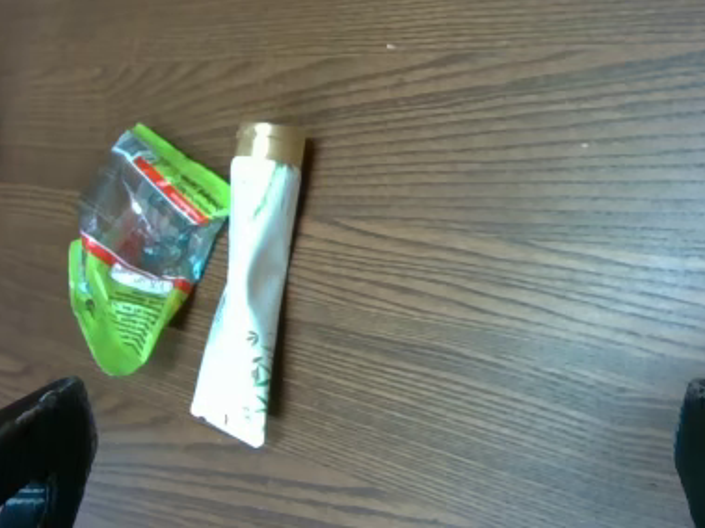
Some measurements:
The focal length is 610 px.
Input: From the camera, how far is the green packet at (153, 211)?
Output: 0.460 metres
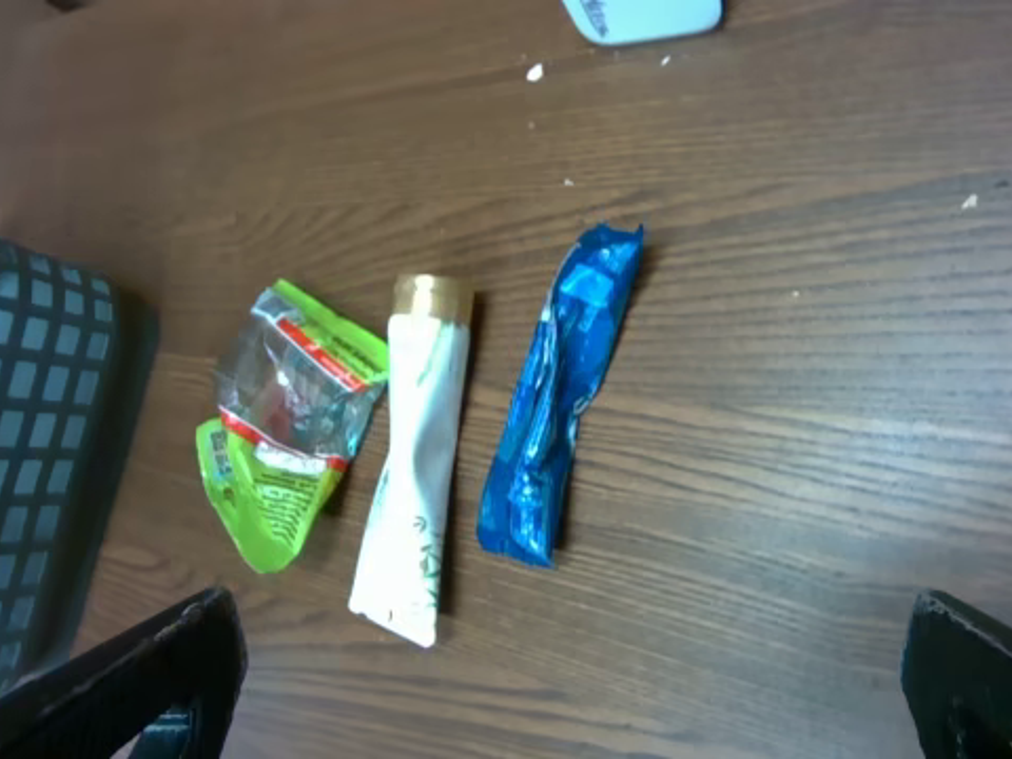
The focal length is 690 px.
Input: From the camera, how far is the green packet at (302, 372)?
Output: 0.454 metres
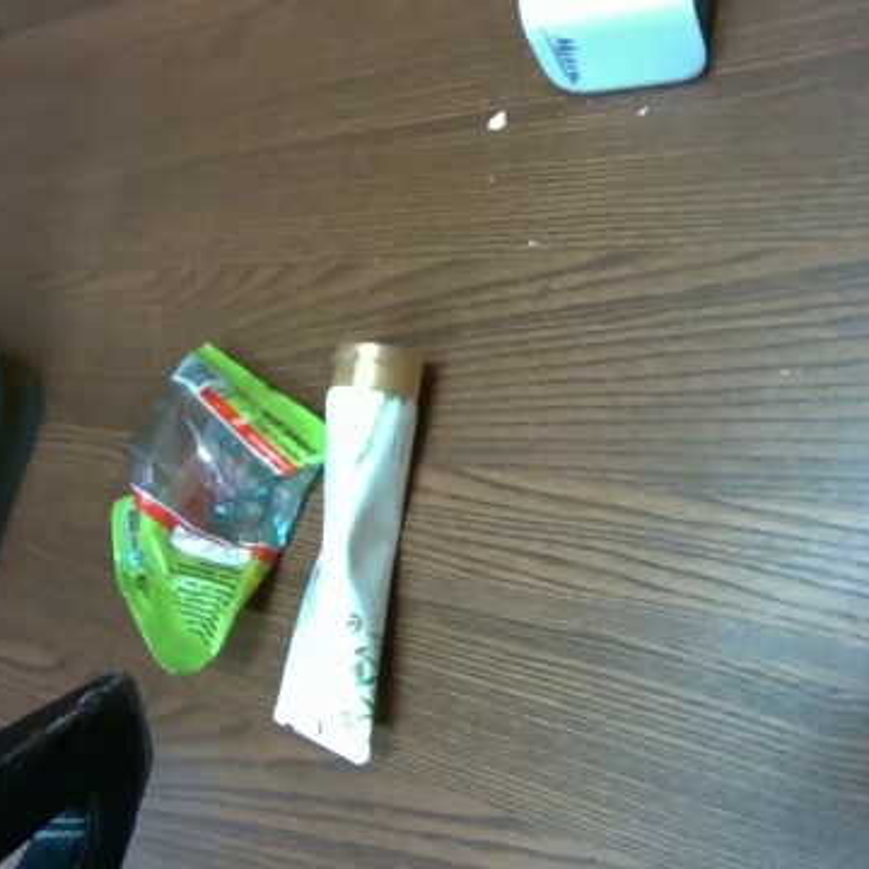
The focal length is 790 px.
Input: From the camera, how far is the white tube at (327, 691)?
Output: 0.399 metres
